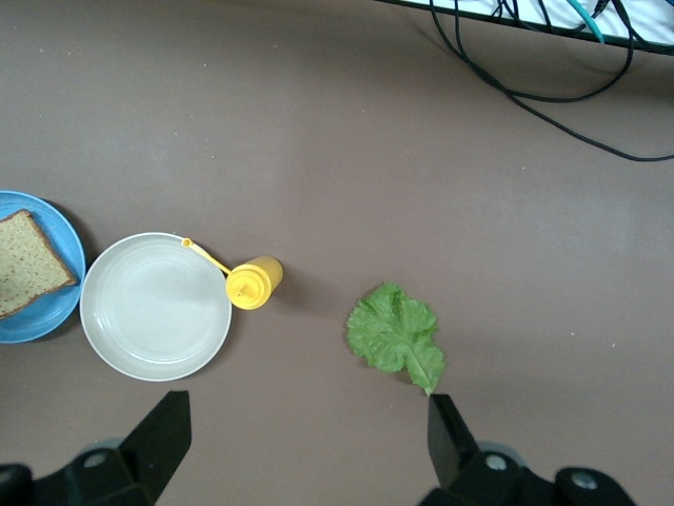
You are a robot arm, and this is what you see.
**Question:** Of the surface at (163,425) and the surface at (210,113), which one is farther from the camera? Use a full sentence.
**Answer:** From the camera's viewpoint, the farther of the surface at (210,113) and the surface at (163,425) is the surface at (210,113).

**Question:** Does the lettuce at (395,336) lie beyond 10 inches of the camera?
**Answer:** Yes.

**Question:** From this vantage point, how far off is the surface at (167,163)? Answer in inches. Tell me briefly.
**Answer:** The surface at (167,163) sits 21.7 inches from the camera.

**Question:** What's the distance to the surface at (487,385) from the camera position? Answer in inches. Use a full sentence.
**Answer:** In camera coordinates, the surface at (487,385) has a depth of 23.1 inches.

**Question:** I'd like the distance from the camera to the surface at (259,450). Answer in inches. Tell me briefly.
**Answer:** The surface at (259,450) is at a depth of 22.8 inches.

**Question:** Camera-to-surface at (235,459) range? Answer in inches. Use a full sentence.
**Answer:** From where the picture was taken, the surface at (235,459) is about 22.7 inches away.

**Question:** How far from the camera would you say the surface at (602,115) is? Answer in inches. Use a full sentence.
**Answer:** Along the camera's viewing axis, the surface at (602,115) is 22.5 inches out.

